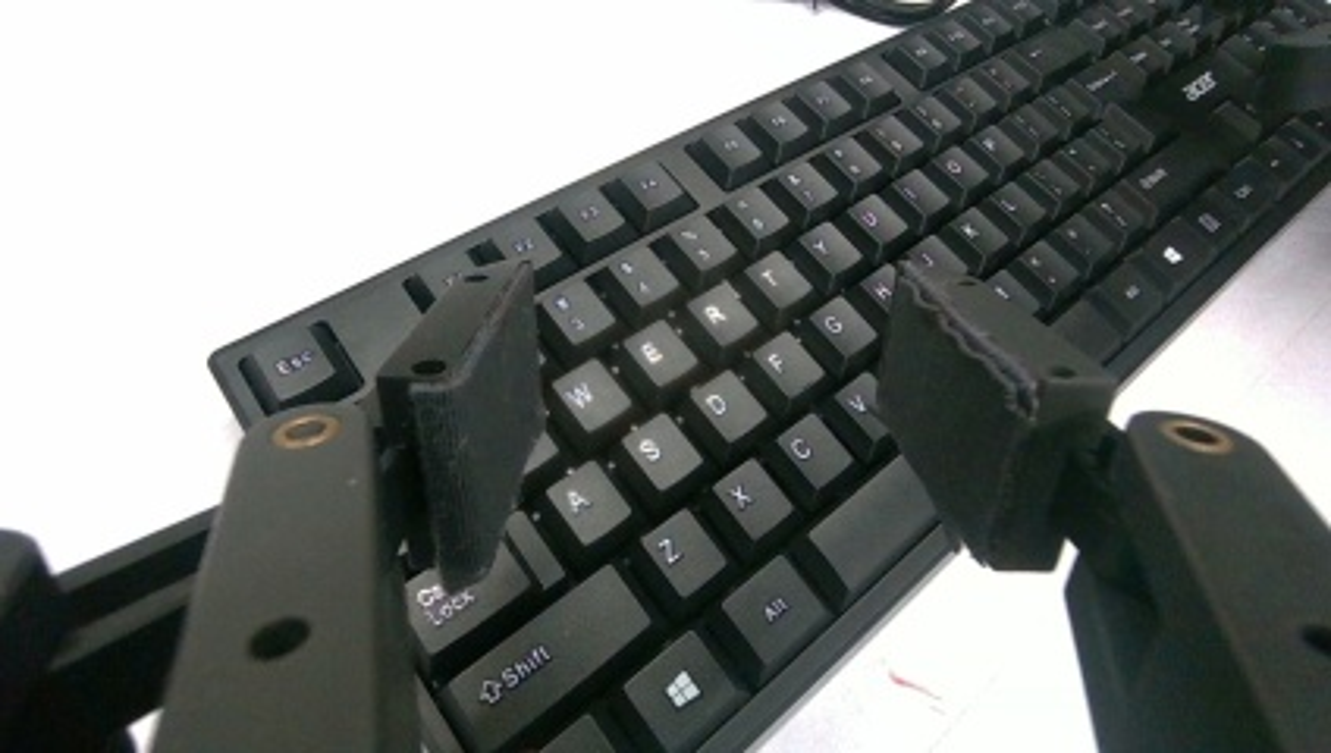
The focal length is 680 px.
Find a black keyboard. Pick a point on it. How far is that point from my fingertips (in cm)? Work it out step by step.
Where the fingertips would meet: pixel (695, 347), depth ≈ 10.8 cm
Black keyboard: pixel (1034, 149), depth ≈ 21.0 cm
Forward = object depth − fingertip depth = 21.0 − 10.8 = 10.2 cm
Right of the fingertips ≈ 11.0 cm
Down from the fingertips ≈ -6.6 cm
Straight-line distance = √(forward² + right² + down²) = √(10.2² + 11.0² + (-6.6)²) = 16.4 cm
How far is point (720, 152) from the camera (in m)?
0.187
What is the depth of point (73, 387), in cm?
15.1
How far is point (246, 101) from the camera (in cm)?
19.7
